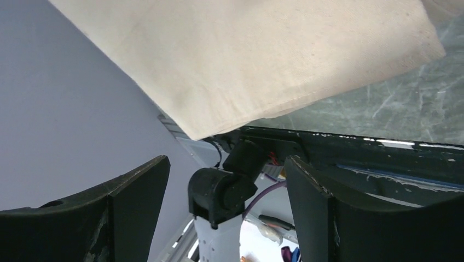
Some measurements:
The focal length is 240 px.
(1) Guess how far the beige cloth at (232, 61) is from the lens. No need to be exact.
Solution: Roughly 181mm.
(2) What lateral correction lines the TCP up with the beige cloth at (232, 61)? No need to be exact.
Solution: 3mm right.
